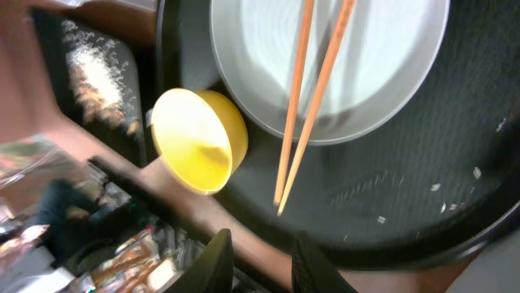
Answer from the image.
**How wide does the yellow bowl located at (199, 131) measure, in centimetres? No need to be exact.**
approximately 11 cm

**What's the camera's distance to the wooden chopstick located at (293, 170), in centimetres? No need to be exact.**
approximately 25 cm

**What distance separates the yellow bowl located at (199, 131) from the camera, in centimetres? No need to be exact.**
approximately 34 cm

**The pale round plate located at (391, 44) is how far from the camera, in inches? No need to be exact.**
approximately 7 in

